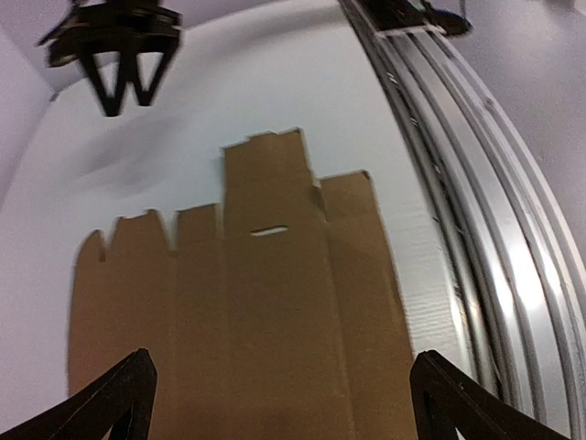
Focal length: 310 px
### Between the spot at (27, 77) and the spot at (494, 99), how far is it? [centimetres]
95.4 cm

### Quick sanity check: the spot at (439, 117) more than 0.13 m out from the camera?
yes

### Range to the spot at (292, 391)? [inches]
7.8 in

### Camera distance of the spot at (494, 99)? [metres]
0.263 m

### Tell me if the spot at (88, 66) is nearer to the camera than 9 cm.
no

